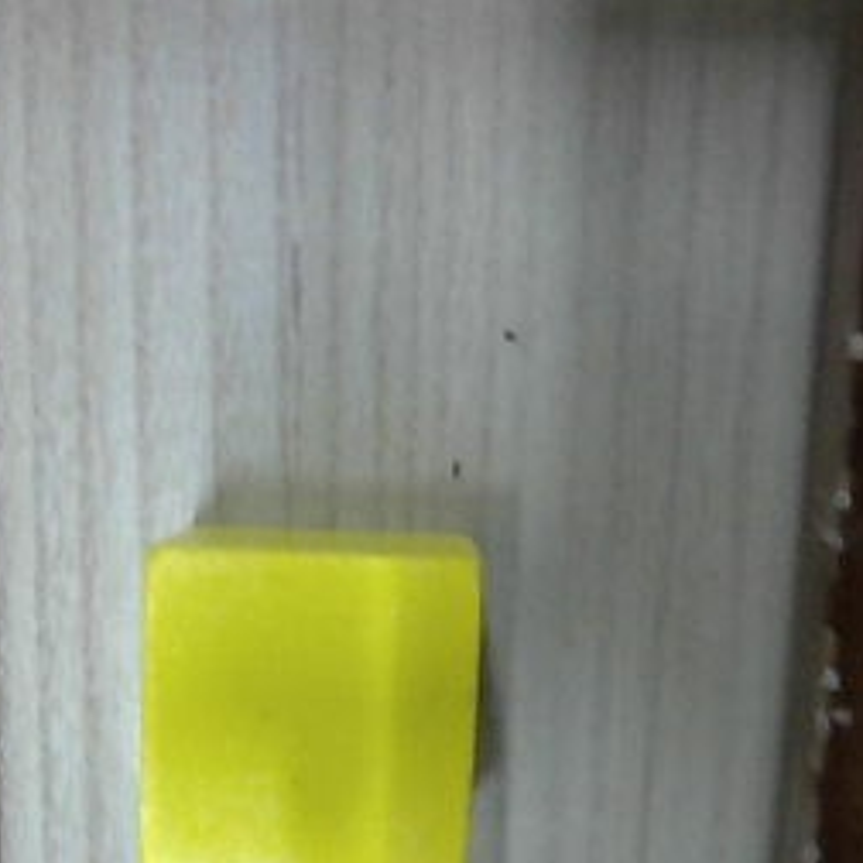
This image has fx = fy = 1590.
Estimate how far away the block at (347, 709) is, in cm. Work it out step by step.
Physical size ≈ 5.0 cm
Opposite edges: (142, 703), (485, 714)
Size in pixels = sqrt((485 - 142)^2 + (714 - 703)^2) = 343 px
Depth = focal length * physical size / size in pixels = 1590 * 5.0 / 343 = 23.2 cm
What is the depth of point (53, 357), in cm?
27.1
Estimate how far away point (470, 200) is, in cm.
27.0
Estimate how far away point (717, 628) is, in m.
0.283
